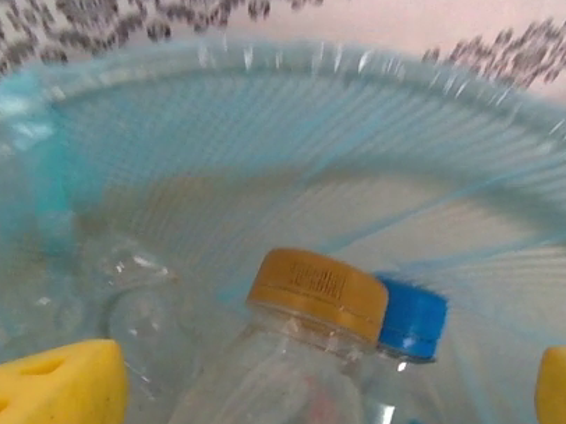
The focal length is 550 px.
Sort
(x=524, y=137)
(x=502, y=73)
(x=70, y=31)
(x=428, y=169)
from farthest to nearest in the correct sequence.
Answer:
(x=502, y=73), (x=70, y=31), (x=428, y=169), (x=524, y=137)

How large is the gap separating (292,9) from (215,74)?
0.191m

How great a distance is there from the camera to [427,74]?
5.49 inches

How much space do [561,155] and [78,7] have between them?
0.846 ft

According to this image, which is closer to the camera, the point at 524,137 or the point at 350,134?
the point at 524,137

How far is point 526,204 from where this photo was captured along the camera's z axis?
0.138 m

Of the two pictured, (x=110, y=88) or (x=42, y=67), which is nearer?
(x=110, y=88)

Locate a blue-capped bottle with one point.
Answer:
[410, 320]

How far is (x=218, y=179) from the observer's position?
176 mm

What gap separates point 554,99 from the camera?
471mm

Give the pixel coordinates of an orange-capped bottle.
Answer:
[315,292]

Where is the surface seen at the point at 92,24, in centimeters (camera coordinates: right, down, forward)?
(-10.4, -10.3, 30.0)

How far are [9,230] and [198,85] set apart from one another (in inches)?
2.81

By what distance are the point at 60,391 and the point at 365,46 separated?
12.95 inches

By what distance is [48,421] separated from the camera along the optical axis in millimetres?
75

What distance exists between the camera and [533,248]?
142 mm

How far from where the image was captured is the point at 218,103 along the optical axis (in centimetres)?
15.9

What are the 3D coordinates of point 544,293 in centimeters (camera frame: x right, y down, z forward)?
(7.1, 2.2, 14.5)

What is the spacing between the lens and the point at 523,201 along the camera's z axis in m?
0.139
